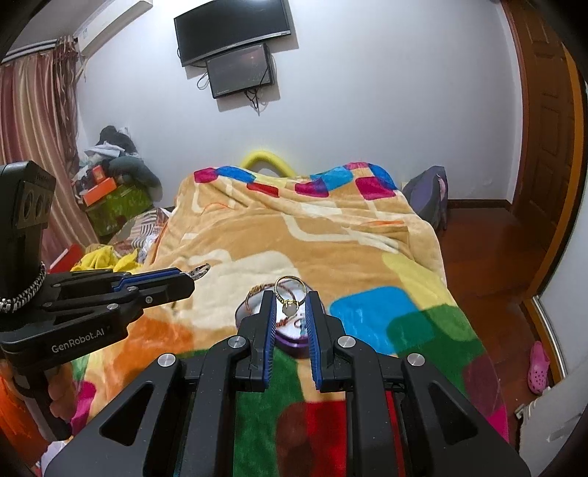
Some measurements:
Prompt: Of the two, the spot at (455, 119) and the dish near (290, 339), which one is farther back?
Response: the spot at (455, 119)

